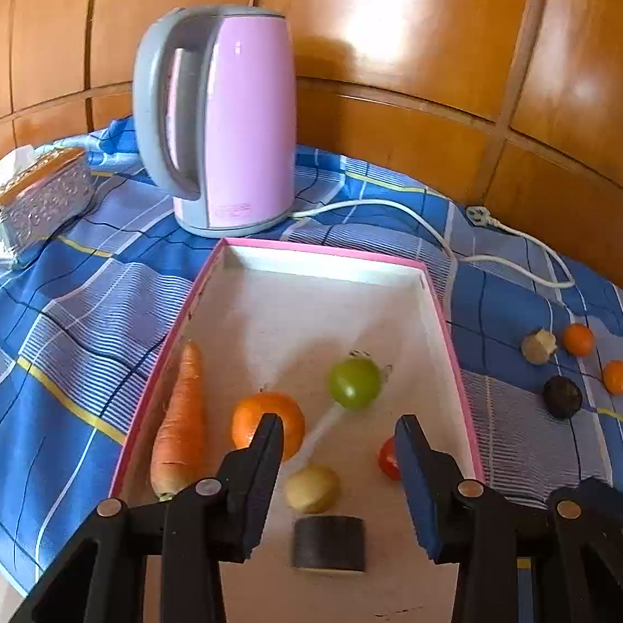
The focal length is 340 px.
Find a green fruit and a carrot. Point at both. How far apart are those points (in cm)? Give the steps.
Green fruit: at (354, 382), depth ~ 20.1 cm
Carrot: at (182, 423), depth ~ 16.5 cm
Gap in the image plane ~ 9.5 cm
Depth gap = 20.1 - 16.5 = 3.6 cm
Total distance = sqrt(gap in the image plane**2 + depth gap**2) = sqrt(9.5**2 + 3.6**2) = 10.2 cm
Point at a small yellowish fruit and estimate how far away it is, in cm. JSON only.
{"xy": [312, 489], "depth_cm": 15.7}
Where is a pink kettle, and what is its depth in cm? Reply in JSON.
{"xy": [229, 113], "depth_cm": 24.7}
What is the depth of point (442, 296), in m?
0.329
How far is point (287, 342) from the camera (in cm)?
25.0
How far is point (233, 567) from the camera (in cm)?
13.6
